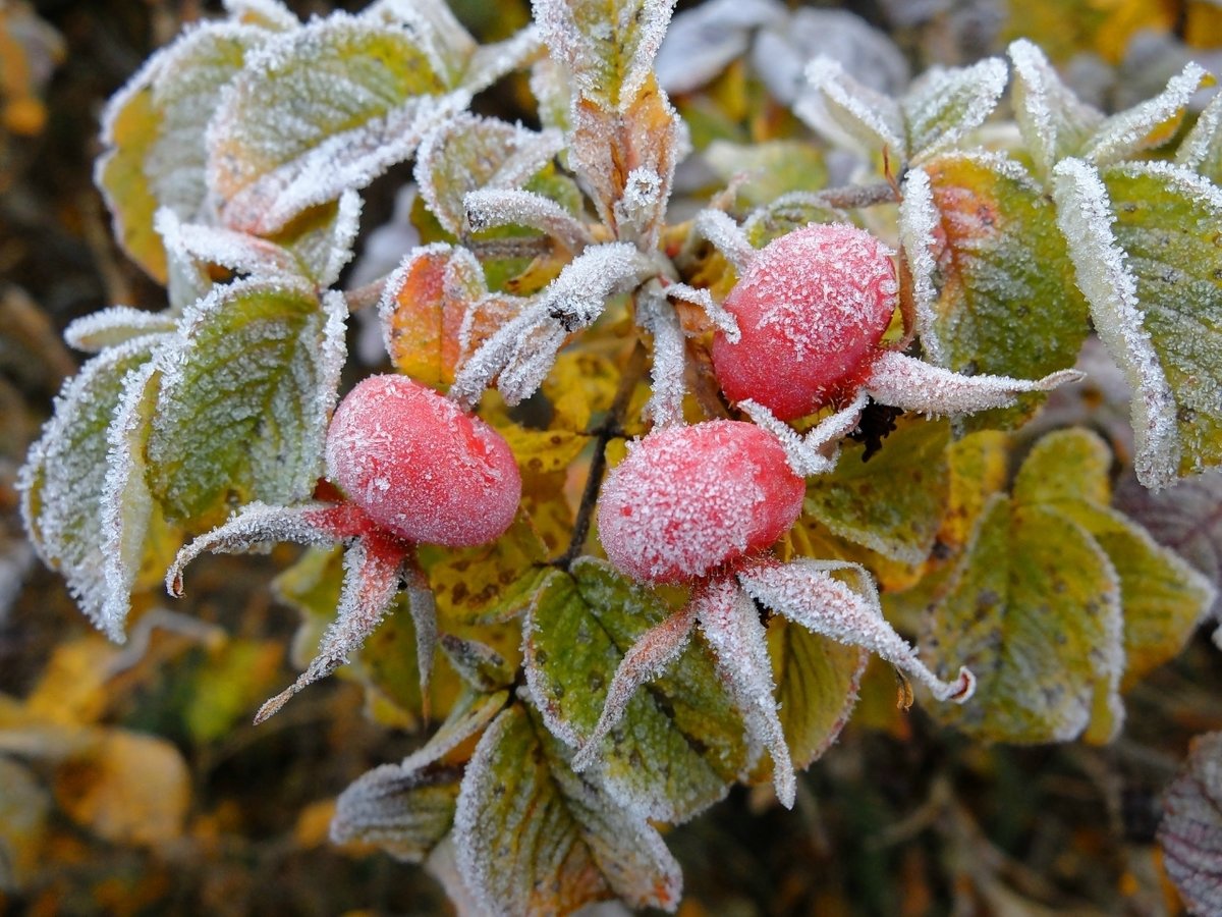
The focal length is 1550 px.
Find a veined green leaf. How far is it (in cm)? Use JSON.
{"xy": [85, 477], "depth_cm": 19.2}
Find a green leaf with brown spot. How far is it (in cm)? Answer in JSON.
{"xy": [658, 719], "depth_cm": 18.1}
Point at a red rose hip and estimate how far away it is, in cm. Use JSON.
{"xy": [697, 499], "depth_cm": 15.2}
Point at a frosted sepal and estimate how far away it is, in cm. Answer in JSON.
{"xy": [843, 616], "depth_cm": 15.1}
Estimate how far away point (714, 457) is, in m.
0.153
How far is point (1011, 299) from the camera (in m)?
0.174
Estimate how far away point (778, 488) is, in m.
0.156
